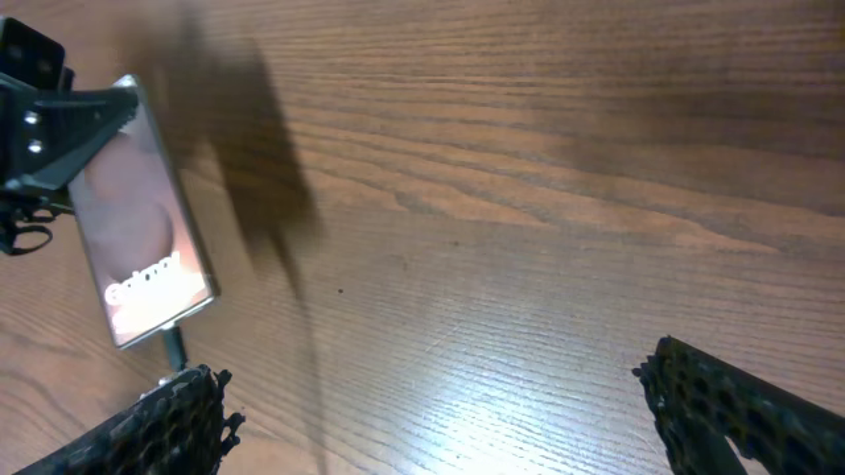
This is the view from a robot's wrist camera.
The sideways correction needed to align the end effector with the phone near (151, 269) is sixteen centimetres to the left.
